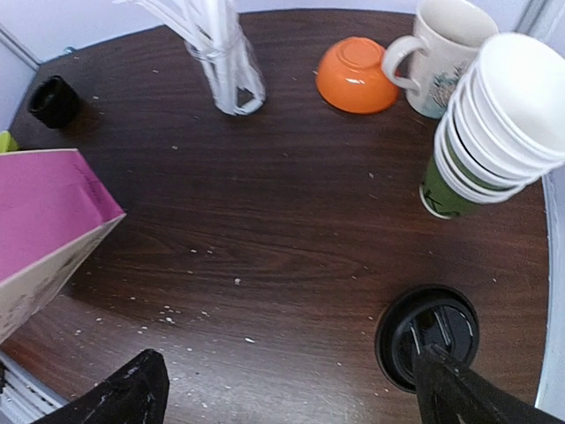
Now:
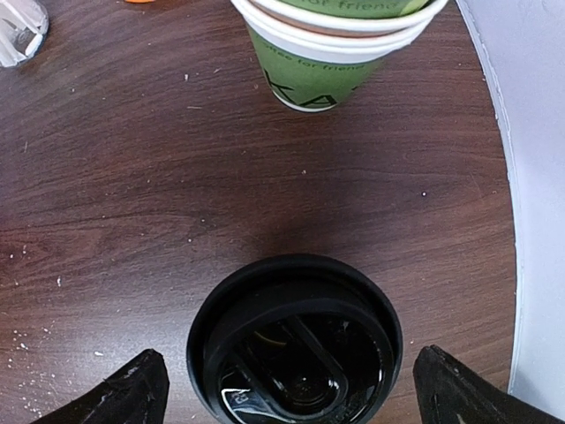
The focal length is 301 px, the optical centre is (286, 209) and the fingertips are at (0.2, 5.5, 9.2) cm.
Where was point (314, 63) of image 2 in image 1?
[458, 195]
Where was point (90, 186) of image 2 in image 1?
[289, 224]
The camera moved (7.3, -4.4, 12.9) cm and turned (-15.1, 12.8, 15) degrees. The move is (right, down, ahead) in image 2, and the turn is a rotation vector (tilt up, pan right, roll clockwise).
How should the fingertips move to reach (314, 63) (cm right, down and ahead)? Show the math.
Match in image 1: (458, 195)
Lens distortion: too large to triangulate
Depth by eye ≈ 10.9 cm
Right of the camera ≈ 1.1 cm
Down from the camera ≈ -5.8 cm
From the fingertips = (right, down, depth) - fingertips = (1.1, -5.8, 10.9) - (0.2, 5.5, 9.2) = (0.9, -11.3, 1.7) cm
Between the fingers? no
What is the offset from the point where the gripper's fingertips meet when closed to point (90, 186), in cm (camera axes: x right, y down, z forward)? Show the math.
Match in image 1: (289, 224)
Lens distortion: too large to triangulate
Depth by eye ≈ 19.7 cm
Right of the camera ≈ -15.1 cm
Down from the camera ≈ -1.7 cm
From the fingertips = (right, down, depth) - fingertips = (-15.1, -1.7, 19.7) - (0.2, 5.5, 9.2) = (-15.3, -7.2, 10.5) cm
Between the fingers? no
